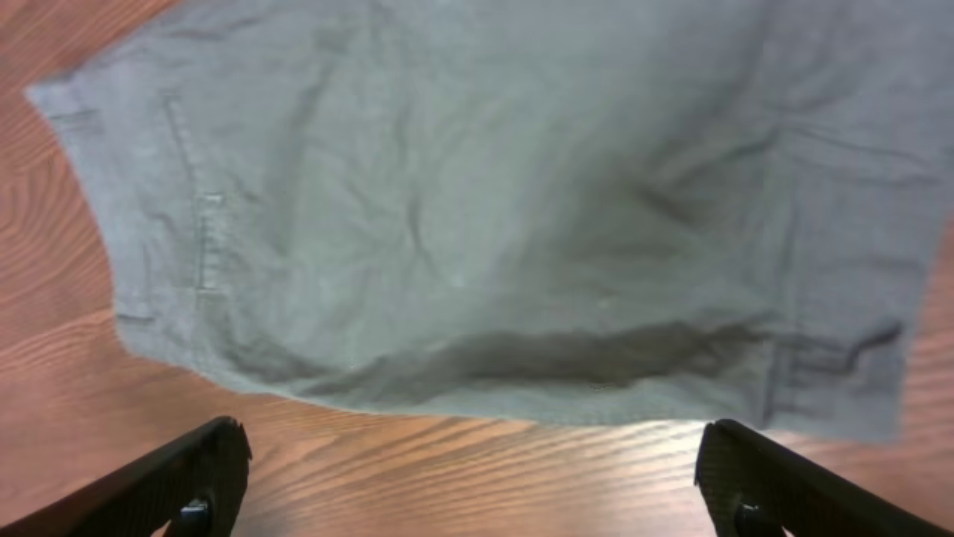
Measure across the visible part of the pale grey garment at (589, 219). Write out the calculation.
Physical size ≈ 53.6 cm
Opposite edges: (97, 219), (944, 219)
Size in pixels = 944 − 97 = 847 px
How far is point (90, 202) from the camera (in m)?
0.380
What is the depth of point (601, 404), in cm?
29.8
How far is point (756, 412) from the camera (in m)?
0.268
